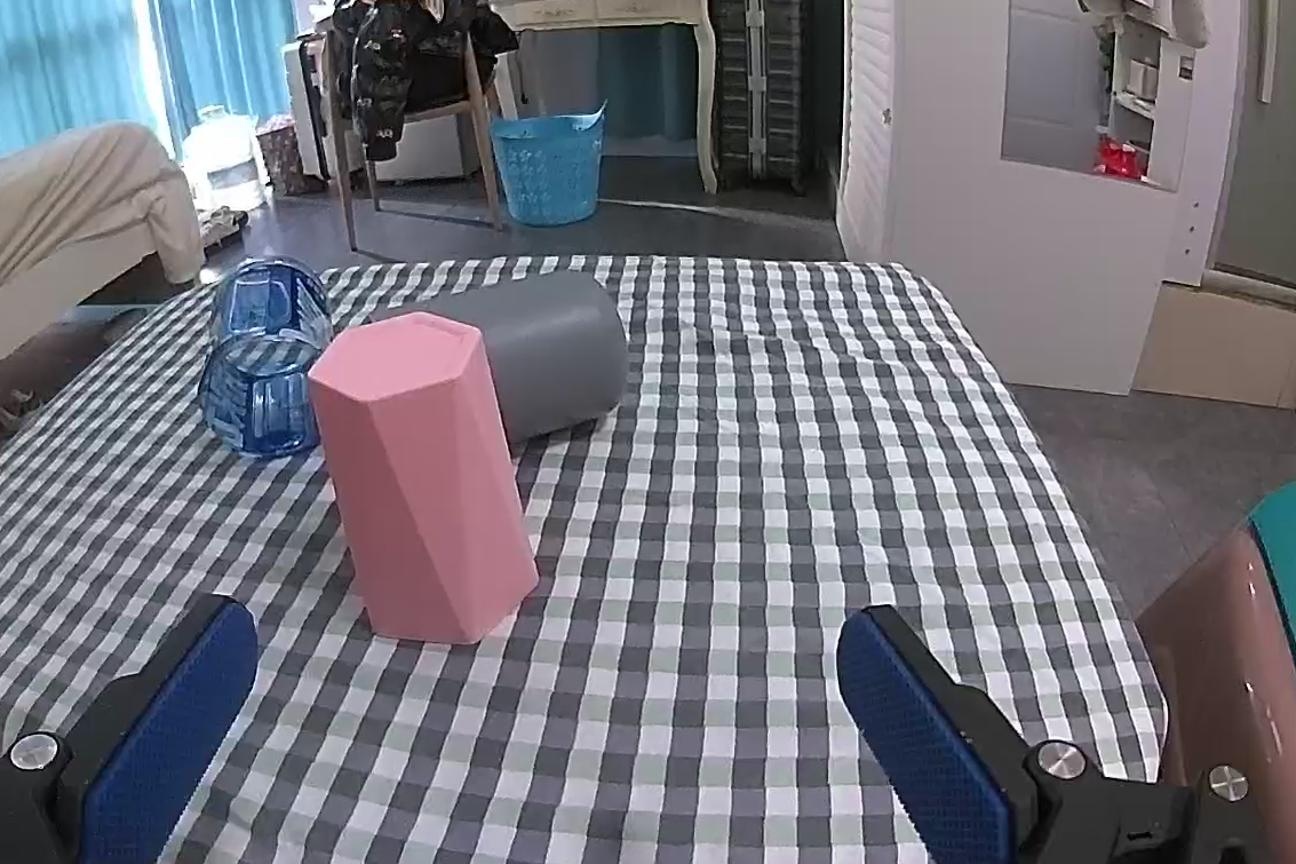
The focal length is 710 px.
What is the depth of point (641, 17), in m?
2.014
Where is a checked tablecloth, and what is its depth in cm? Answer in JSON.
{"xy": [780, 549], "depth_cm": 24.9}
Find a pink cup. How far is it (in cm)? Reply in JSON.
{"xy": [426, 481], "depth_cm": 19.6}
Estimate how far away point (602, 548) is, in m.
0.260
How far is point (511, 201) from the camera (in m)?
2.108
